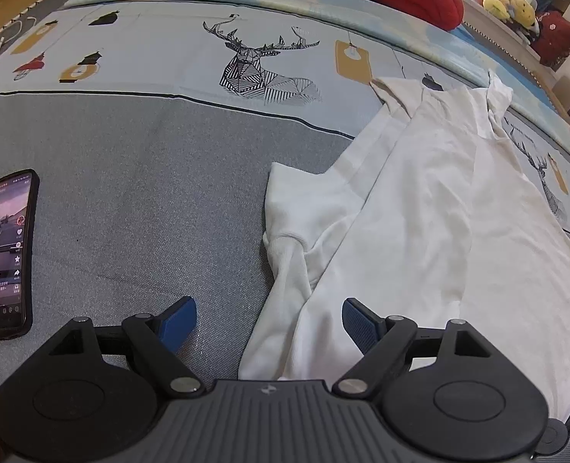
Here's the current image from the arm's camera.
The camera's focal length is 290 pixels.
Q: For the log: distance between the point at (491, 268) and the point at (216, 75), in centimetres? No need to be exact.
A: Just about 42 centimetres.
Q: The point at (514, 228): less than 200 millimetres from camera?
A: No
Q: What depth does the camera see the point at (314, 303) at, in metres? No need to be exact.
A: Approximately 0.21 metres.
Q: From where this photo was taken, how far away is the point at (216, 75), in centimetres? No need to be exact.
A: 33 centimetres, roughly.
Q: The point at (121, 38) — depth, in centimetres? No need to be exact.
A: That's 34 centimetres.
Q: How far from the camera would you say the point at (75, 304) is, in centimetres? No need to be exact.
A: 19 centimetres, roughly.
